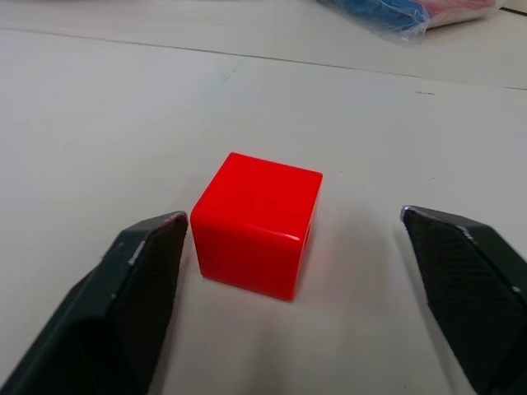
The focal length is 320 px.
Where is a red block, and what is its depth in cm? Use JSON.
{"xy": [258, 225], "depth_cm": 8.3}
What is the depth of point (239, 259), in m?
0.089
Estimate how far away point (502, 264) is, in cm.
6.2
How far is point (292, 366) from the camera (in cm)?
8.4
